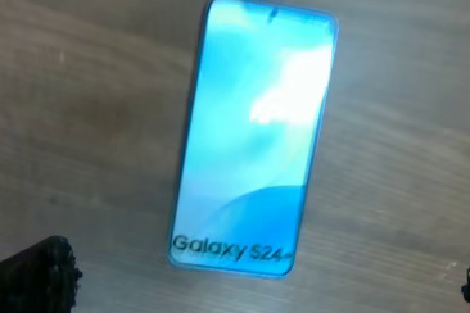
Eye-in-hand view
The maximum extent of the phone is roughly 6 inches.
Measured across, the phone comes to 3 inches.
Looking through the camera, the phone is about 10 inches away.
